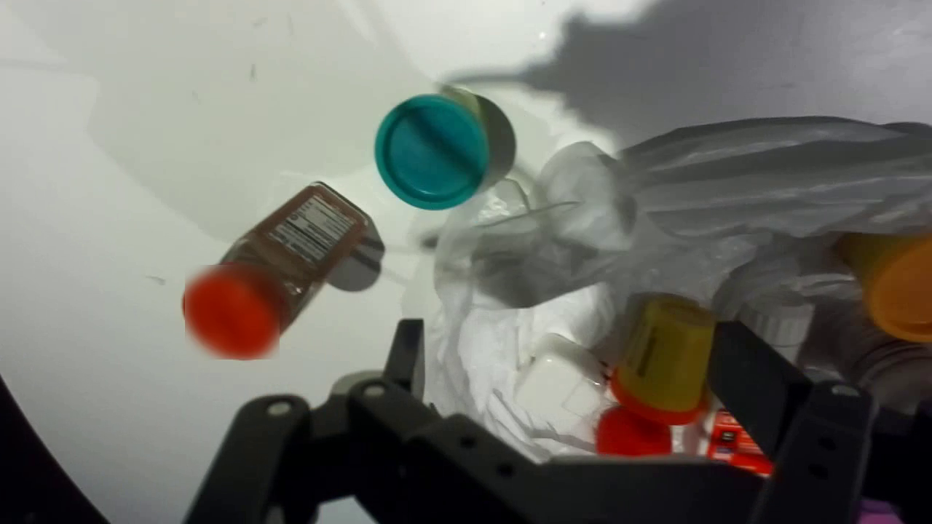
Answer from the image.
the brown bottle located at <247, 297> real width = 4.1 cm
